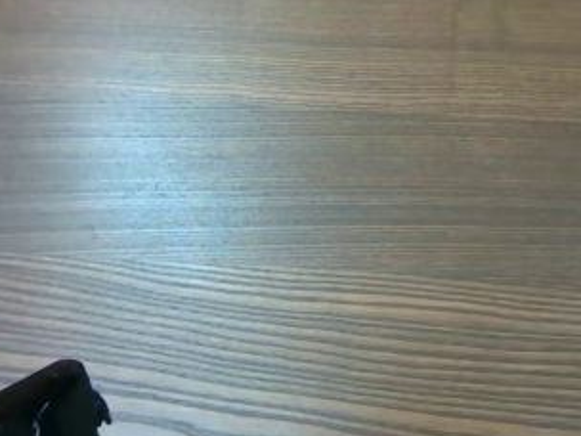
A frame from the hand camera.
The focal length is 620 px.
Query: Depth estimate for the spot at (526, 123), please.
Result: Approximately 436 mm.
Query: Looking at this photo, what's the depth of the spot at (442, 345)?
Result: I'd estimate 436 mm.
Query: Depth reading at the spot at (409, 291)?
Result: Its depth is about 444 mm.
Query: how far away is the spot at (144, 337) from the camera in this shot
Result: 480 mm or so.
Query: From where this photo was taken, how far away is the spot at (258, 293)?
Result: It's 466 mm away.
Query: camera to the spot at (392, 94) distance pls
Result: It's about 458 mm away.
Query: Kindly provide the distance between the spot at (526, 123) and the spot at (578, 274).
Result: My estimate is 116 mm.
